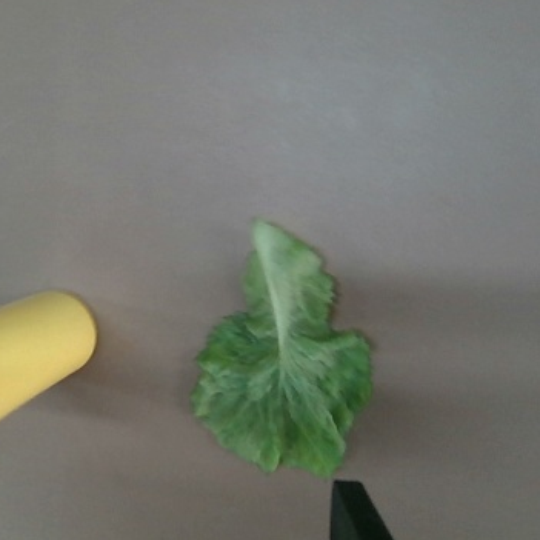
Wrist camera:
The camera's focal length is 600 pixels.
Q1. If the gripper and the leaf were listed in the camera's left-to-right order, would the leaf come last?
A1. yes

Q2. If the gripper swept sideways toward the leaf, which of its sides, left or right, would the gripper reach last, as seen from the camera?
A2. right

